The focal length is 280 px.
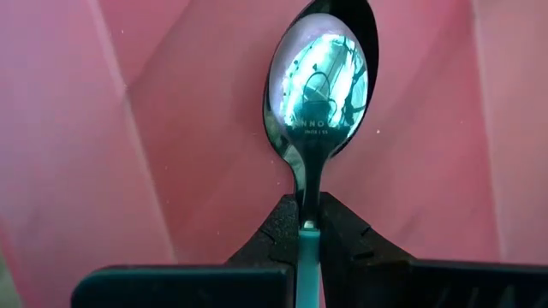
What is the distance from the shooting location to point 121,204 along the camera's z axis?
110 mm

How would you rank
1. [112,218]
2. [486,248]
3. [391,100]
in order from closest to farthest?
[112,218] < [391,100] < [486,248]

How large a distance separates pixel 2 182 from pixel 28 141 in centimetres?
1.8

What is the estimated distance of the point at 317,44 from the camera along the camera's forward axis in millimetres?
93

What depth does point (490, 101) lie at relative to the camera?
14.3 cm

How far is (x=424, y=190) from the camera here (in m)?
0.140

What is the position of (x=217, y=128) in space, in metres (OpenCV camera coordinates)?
(-0.025, -0.012, 0.115)

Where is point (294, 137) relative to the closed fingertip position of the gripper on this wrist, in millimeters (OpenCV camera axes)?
(-4, -26, -14)

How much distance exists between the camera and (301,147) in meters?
0.095

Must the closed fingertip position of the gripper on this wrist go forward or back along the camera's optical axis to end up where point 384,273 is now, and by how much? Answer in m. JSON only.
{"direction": "back", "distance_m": 0.064}

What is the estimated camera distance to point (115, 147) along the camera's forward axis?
108 mm

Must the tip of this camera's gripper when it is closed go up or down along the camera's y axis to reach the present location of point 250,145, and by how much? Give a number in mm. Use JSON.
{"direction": "up", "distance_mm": 24}

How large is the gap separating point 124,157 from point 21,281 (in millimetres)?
61

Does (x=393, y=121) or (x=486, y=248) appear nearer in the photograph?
(x=393, y=121)

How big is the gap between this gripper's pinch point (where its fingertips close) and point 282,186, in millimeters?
17

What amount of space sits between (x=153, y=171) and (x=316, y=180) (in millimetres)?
65

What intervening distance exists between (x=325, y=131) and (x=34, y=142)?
0.107 meters

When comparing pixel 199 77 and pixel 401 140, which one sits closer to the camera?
pixel 199 77

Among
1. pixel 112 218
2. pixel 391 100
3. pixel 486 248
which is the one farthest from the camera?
pixel 486 248

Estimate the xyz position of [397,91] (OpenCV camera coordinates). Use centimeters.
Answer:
(5.8, -3.1, 13.1)

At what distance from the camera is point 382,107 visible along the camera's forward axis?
13.0cm

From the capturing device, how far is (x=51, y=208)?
0.105m

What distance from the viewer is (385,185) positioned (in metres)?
0.135

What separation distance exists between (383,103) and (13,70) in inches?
5.81

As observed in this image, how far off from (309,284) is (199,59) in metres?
0.093

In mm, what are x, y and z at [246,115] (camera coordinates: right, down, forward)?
(-13, -17, 117)
